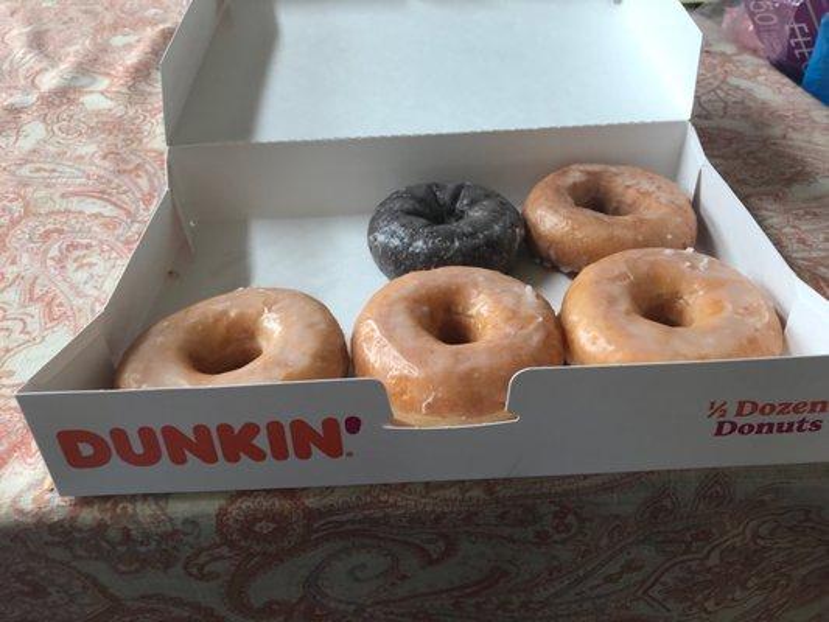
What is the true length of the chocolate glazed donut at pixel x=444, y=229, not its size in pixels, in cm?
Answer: 7.2 cm
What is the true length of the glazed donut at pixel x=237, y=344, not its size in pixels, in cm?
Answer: 9.1 cm
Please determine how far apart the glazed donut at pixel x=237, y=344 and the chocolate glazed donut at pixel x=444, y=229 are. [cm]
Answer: 11.3 cm
